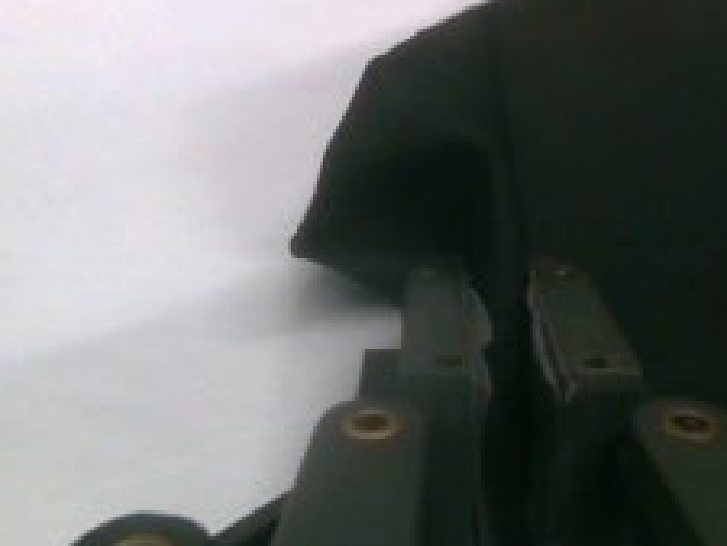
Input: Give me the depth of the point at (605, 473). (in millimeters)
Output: around 74 millimeters
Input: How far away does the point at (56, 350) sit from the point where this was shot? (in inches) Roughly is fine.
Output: around 4 inches
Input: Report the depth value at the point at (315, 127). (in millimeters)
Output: around 131 millimeters
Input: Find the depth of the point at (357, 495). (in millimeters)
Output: around 62 millimeters
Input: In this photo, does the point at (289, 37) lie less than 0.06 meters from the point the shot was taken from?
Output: nope
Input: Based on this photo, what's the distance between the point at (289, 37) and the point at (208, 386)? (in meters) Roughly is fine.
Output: around 0.07 meters
